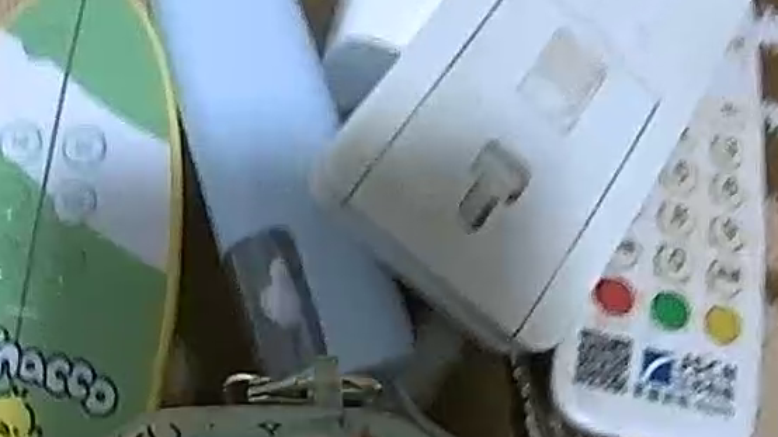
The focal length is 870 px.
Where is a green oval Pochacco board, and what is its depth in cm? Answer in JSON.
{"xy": [31, 264], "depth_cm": 15.9}
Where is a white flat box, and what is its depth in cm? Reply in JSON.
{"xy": [551, 83], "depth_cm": 14.1}
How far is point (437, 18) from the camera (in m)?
0.139
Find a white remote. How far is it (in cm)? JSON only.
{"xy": [684, 307], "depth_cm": 15.0}
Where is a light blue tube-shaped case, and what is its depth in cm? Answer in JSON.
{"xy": [254, 113], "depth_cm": 15.4}
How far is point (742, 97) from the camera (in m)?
0.166
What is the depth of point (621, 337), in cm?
14.8
